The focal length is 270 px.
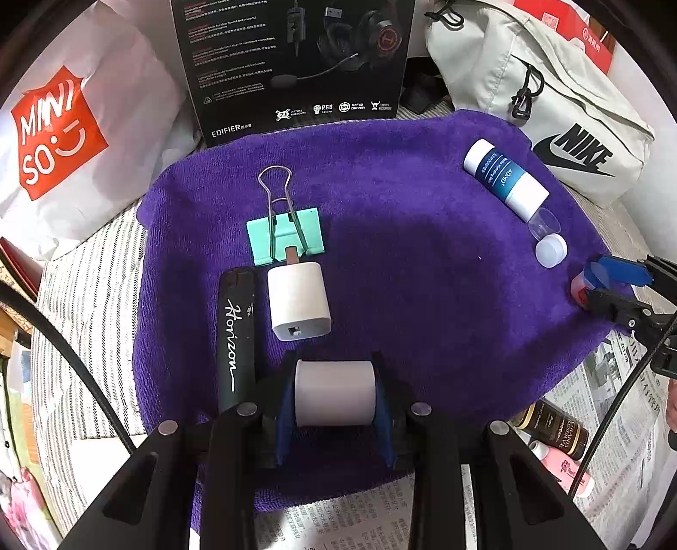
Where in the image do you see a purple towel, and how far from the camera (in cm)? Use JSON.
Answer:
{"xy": [423, 273], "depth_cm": 15.2}

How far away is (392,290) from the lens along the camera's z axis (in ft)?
0.477

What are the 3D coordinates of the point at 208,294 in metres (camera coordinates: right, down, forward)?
(-0.074, 0.010, 0.138)

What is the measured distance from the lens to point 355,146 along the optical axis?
0.613 ft

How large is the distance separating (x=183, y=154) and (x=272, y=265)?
0.564 ft

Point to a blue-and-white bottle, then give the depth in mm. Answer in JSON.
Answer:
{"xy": [504, 183], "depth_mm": 173}

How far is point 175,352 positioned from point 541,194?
26.3 centimetres

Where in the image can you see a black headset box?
(294, 58)

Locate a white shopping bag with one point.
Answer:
[71,135]

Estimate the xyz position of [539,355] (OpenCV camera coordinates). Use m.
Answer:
(0.129, 0.049, 0.127)

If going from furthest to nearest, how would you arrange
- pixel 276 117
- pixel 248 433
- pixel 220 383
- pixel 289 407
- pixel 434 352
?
1. pixel 276 117
2. pixel 434 352
3. pixel 220 383
4. pixel 289 407
5. pixel 248 433

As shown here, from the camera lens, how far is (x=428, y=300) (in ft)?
0.471

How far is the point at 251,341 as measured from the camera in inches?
4.65

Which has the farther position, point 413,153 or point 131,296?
point 413,153

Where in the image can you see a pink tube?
(565, 466)

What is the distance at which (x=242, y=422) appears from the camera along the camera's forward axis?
0.064m

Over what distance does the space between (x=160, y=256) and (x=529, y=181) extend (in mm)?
261

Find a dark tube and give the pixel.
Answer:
(552, 428)

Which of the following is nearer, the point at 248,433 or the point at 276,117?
the point at 248,433

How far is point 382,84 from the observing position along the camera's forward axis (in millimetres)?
219

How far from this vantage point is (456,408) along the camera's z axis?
0.369 feet

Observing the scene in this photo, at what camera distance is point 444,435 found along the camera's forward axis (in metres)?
0.059

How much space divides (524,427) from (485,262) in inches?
4.32
